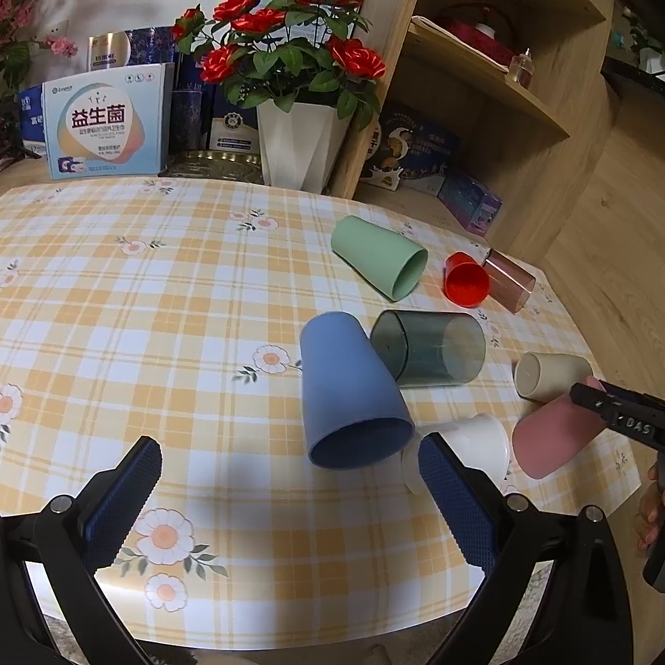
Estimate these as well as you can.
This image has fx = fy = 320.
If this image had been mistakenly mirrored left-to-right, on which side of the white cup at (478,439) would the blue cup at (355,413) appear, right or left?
right
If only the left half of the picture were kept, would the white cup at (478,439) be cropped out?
yes
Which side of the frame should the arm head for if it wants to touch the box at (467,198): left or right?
right
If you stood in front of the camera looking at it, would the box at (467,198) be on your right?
no
